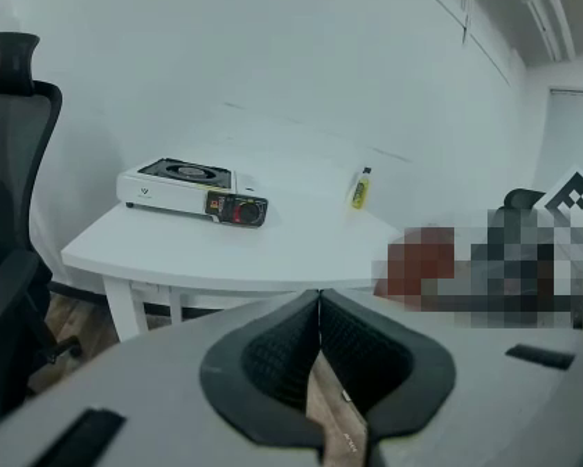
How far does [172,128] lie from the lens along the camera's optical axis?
70.3 cm

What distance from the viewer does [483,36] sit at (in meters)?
0.753

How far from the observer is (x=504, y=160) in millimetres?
1352

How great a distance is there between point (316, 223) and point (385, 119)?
717 mm

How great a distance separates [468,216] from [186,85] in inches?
85.48

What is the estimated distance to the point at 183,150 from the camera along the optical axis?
75.3cm

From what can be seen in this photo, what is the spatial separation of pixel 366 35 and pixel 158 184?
3.507ft

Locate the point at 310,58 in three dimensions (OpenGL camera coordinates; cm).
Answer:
(6.6, 72.7, -68.4)

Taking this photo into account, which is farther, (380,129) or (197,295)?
(380,129)

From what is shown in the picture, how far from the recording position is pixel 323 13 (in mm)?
589

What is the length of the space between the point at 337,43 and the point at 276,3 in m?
0.321

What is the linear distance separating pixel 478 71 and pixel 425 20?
65.6cm

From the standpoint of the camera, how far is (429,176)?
114.2cm

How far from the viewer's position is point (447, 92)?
902 mm

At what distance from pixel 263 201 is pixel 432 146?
3.868 feet

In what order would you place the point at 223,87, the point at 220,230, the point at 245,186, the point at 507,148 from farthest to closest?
the point at 507,148, the point at 223,87, the point at 245,186, the point at 220,230

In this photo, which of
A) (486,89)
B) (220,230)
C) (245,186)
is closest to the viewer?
(220,230)

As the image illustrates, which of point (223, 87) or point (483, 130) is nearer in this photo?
point (223, 87)

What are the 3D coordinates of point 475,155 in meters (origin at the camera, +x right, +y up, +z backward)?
(1.444, 0.549, -1.199)

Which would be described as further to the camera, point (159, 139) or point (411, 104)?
point (411, 104)

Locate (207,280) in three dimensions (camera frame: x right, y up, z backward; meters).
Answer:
(-0.130, -0.075, -0.323)

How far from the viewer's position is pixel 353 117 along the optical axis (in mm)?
850

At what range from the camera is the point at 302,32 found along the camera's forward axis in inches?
24.48
